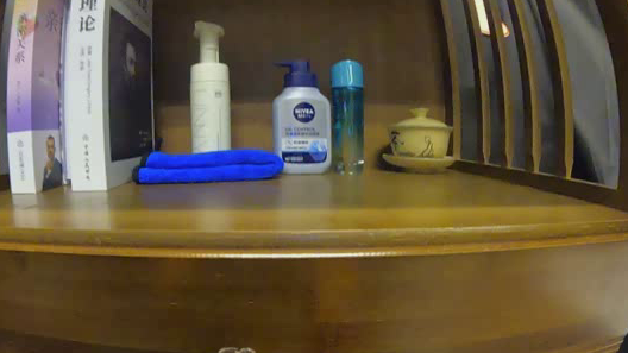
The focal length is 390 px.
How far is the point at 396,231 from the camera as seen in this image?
181 mm

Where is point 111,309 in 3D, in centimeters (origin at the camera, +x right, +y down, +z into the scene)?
(-9.6, 7.3, 15.8)

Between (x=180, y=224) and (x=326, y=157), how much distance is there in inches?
10.16

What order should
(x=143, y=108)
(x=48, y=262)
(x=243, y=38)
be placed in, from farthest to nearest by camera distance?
(x=243, y=38), (x=143, y=108), (x=48, y=262)

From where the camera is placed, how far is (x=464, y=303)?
17.8 centimetres

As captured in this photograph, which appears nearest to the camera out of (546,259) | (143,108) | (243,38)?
(546,259)

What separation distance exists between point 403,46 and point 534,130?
0.257m

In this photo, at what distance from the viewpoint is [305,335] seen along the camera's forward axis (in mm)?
169

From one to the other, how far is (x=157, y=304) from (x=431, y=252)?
0.430 ft

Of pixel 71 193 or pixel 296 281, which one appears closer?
pixel 296 281

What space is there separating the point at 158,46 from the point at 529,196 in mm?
486

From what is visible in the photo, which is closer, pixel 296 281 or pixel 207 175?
pixel 296 281

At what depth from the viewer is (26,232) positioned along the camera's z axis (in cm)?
15.9

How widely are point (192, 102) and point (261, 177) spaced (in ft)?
0.441

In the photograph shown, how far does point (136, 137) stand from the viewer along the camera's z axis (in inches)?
14.90

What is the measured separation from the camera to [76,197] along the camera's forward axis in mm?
256

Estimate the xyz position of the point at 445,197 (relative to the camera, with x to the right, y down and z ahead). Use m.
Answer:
(0.098, 0.016, 0.277)

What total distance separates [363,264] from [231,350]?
78 millimetres

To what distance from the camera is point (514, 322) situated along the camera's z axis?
7.22 inches

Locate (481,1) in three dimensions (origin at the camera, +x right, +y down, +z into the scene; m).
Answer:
(0.223, -0.256, 0.416)

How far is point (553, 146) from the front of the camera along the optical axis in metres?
0.314

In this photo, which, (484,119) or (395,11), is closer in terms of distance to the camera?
(484,119)

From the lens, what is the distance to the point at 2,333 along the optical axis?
152 mm
